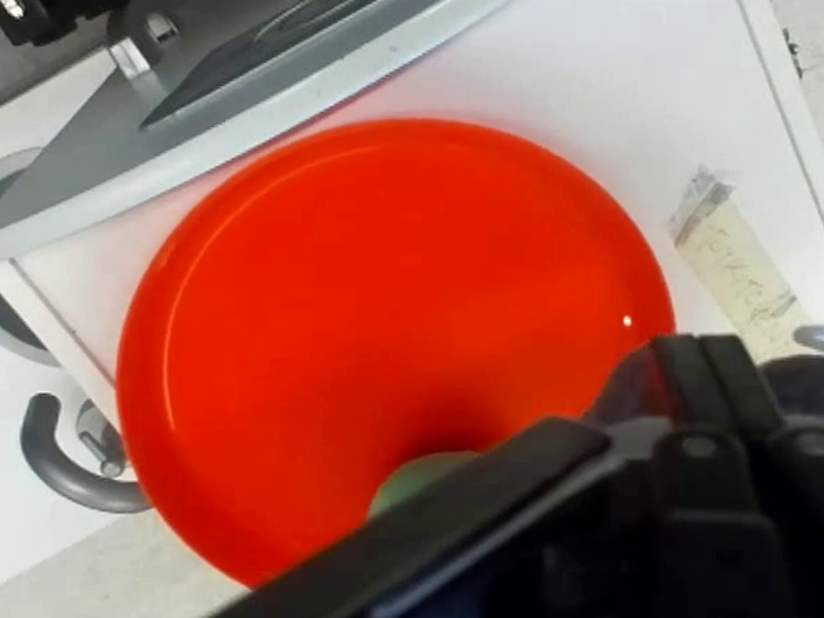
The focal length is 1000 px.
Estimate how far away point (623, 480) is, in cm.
12.5
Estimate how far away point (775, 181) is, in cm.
34.6
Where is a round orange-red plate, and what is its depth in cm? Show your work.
Pixel: (401, 296)
Edge pixels: (125, 442), (600, 188)
Span in the image = √((600 - 125)² + (442 - 188)²) = 539 px
True span ≈ 17.3 cm
Depth = focal length · true span / span in the image = 1000 · 17.3 / 539 = 32.1 cm
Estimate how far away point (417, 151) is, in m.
0.312
